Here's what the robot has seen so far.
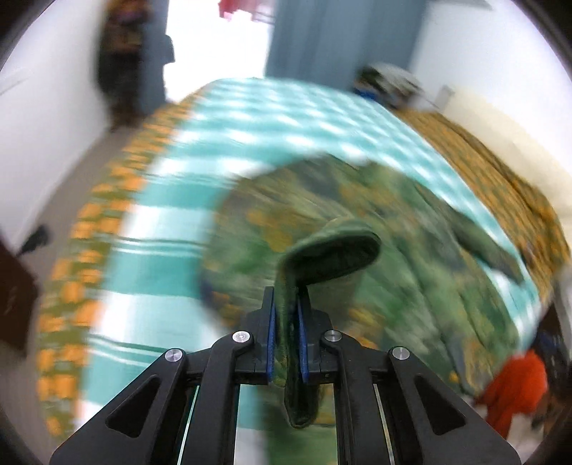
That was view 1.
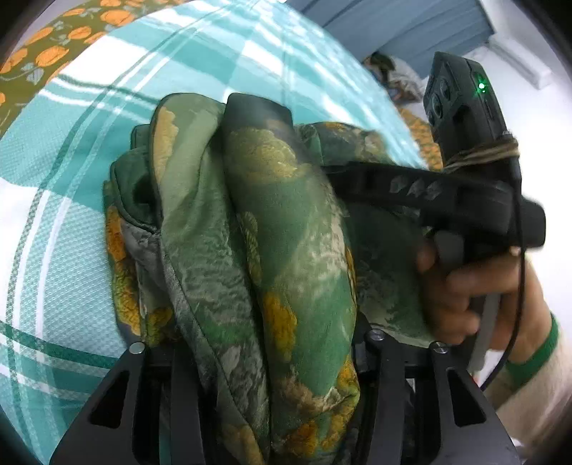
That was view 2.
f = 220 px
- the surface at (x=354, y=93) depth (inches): 20
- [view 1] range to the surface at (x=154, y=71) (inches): 62
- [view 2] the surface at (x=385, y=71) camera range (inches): 69
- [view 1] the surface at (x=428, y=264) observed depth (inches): 14
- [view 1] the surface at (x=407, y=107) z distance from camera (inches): 81
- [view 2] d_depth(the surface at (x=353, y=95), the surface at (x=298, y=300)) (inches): 17
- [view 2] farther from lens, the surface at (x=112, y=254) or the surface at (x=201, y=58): surface at (x=201, y=58)
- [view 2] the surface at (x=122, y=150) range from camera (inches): 4
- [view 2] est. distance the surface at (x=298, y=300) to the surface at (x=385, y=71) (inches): 107
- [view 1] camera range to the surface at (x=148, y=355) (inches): 9
